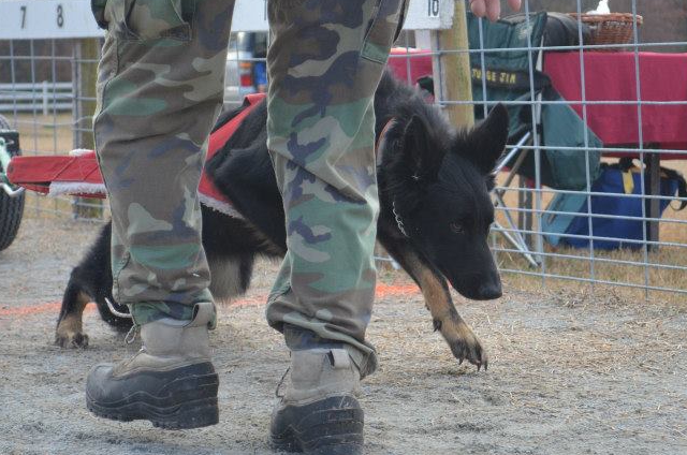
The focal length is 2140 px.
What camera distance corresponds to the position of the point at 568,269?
9766 millimetres

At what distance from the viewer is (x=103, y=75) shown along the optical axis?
158 inches

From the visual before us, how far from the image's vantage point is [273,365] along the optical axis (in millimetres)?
5921

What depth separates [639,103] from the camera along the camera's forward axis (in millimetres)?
7973

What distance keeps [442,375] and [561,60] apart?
15.2 feet

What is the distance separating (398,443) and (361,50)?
802 millimetres

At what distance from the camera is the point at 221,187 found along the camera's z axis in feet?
18.4

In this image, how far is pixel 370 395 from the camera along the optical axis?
16.9 ft

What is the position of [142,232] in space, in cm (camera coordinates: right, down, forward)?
(-36, 1, 389)

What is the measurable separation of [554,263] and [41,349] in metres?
4.39

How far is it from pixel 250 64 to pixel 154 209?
24175 mm

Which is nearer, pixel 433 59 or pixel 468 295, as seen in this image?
pixel 468 295

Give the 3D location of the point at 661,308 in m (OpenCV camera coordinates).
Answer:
(1.12, 0.29, 7.53)

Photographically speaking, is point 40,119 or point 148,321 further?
point 40,119

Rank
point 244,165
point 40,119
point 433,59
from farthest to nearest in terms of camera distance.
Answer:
point 40,119 > point 433,59 > point 244,165

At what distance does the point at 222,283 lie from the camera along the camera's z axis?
6719 mm

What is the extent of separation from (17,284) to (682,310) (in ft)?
9.53

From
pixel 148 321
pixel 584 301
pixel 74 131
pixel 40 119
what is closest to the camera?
pixel 148 321

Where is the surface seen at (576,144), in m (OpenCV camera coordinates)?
(1.06, -0.38, 9.71)

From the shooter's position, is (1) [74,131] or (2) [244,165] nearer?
(2) [244,165]

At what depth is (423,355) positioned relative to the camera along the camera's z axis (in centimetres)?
619

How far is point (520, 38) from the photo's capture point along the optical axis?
10083 millimetres

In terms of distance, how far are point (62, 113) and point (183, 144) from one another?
15981mm
